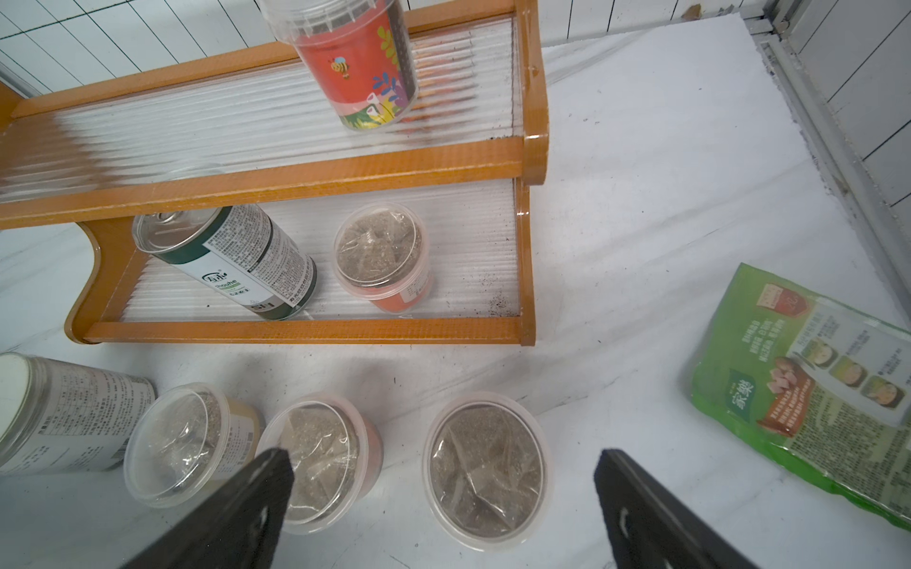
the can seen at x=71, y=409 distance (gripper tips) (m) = 0.345
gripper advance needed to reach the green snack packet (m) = 0.103
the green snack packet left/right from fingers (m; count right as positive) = 0.236
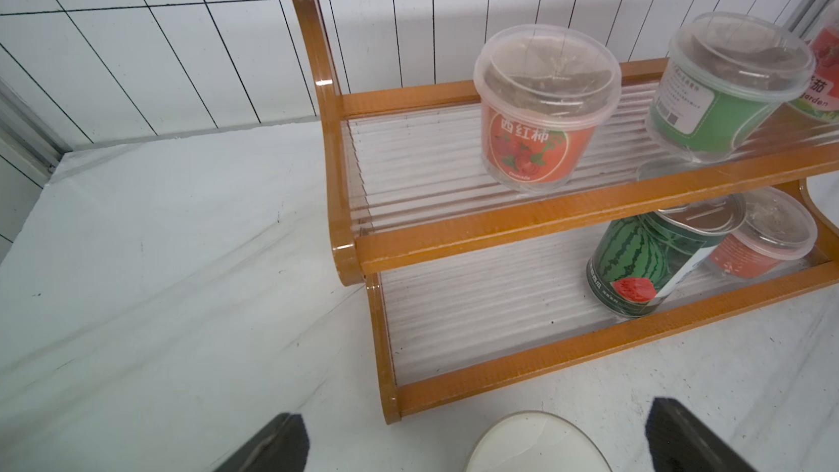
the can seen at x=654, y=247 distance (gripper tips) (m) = 0.212
